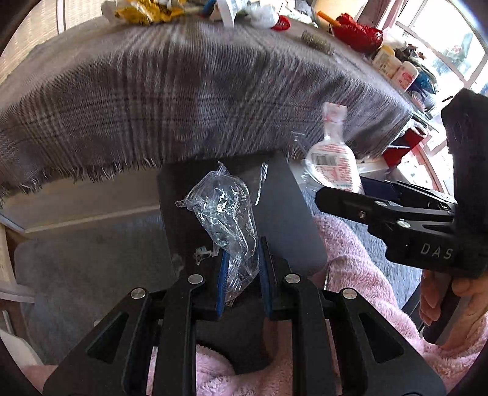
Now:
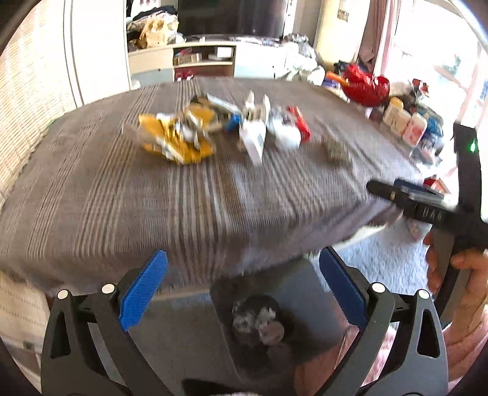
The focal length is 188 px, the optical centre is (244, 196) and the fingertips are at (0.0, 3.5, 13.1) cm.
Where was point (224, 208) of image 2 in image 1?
[182, 37]
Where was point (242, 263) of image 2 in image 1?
[198, 122]
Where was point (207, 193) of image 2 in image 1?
[168, 32]
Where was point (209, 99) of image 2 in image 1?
out of view
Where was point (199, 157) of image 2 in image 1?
[169, 17]
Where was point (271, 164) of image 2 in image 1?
[243, 30]
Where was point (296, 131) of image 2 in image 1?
[274, 12]
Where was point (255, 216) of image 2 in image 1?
[216, 41]
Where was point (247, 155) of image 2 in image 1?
[220, 21]
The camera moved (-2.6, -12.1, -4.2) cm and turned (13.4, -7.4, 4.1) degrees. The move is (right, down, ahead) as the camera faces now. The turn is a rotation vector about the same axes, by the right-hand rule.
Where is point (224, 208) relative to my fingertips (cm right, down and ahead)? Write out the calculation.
In image 1: (182, 37)
Lens distortion: too large to triangulate
Depth by eye: about 19.4 cm
Right of the camera = (x - centre x) * depth / focal length = (224 - 244) * 19.4 / 188 = -2.1 cm
Down from the camera = (y - centre y) * depth / focal length = (208 - 196) * 19.4 / 188 = 1.2 cm
From the fingertips = (right, down, depth) - fingertips = (-2.1, 1.2, 19.4) - (0.0, 3.5, 13.1) = (-2.1, -2.3, 6.3) cm
Between the fingers? no
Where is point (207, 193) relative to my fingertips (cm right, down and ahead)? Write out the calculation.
In image 1: (168, 32)
Lens distortion: too large to triangulate
Depth by eye: about 20.5 cm
Right of the camera = (x - centre x) * depth / focal length = (207 - 244) * 20.5 / 188 = -4.0 cm
Down from the camera = (y - centre y) * depth / focal length = (193 - 196) * 20.5 / 188 = -0.3 cm
From the fingertips = (right, down, depth) - fingertips = (-4.0, -0.3, 20.5) - (0.0, 3.5, 13.1) = (-4.0, -3.8, 7.4) cm
Between the fingers? no
